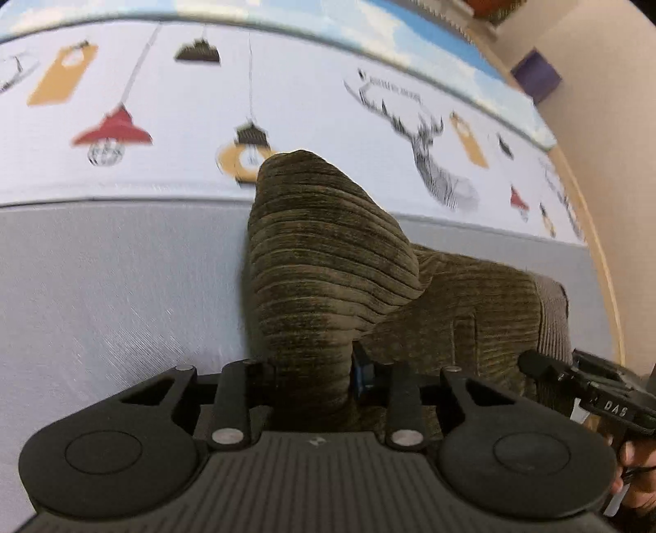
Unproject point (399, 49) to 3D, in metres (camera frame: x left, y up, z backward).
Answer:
(-0.163, 0.462, -0.492)

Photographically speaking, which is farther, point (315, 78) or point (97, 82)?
point (315, 78)

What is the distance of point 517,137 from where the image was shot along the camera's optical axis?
0.627 m

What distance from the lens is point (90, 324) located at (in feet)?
0.531

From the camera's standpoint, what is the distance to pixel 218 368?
19.3 centimetres

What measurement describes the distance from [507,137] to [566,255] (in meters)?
0.312

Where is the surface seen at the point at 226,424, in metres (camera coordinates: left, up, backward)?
(0.023, -0.036, -0.065)

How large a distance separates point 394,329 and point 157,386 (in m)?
0.137

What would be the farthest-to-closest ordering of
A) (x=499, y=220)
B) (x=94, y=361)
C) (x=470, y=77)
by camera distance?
(x=470, y=77)
(x=499, y=220)
(x=94, y=361)

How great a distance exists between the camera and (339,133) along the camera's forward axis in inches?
12.65

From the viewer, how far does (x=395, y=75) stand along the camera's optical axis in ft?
1.442

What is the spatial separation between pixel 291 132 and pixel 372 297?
209mm

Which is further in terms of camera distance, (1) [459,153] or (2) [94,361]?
(1) [459,153]

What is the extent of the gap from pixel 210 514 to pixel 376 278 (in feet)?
0.474

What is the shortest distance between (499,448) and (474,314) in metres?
0.163

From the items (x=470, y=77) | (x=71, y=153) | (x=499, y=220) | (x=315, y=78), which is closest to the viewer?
(x=71, y=153)

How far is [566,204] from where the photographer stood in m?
0.644

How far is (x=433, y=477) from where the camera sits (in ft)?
0.154

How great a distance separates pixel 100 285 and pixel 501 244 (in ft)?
1.570

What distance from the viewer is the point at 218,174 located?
0.787 ft

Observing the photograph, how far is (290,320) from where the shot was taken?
0.480ft

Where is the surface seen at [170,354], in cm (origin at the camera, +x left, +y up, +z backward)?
(9.9, -5.4, -18.1)
